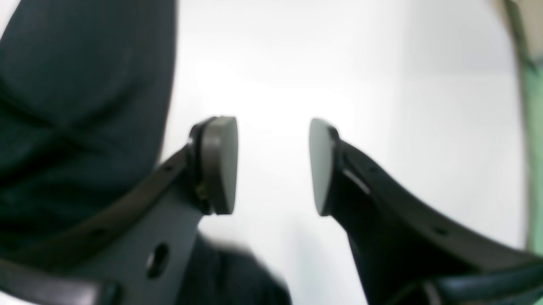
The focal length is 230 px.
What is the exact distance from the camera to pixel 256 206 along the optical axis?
0.629ft

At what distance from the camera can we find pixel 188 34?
216 millimetres

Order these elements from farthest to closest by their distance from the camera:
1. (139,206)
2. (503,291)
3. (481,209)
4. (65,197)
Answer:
(481,209), (65,197), (139,206), (503,291)

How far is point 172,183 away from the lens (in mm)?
74

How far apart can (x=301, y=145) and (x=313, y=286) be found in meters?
0.12

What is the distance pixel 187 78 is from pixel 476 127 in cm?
29.3

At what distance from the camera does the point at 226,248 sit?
182mm

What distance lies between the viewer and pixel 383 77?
0.775 feet

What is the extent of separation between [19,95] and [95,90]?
57 millimetres

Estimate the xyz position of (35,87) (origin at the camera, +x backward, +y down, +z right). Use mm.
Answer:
(-186, -53, -193)

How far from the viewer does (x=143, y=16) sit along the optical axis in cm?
21.3

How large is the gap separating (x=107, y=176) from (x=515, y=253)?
0.22m

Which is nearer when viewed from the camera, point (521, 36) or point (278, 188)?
point (278, 188)

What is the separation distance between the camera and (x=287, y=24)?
0.766ft

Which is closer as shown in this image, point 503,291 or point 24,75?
point 503,291

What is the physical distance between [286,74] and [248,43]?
4.8 centimetres

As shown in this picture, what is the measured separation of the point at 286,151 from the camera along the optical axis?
205 millimetres

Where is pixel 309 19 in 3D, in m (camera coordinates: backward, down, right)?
(-0.238, -0.138, 0.039)

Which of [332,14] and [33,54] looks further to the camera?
[332,14]

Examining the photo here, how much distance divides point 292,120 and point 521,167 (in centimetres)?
24.6

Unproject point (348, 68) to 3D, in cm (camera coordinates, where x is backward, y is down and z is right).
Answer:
(-23.3, -8.5, 7.6)

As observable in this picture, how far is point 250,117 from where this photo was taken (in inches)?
8.15

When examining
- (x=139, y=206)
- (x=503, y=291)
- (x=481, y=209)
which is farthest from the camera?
(x=481, y=209)
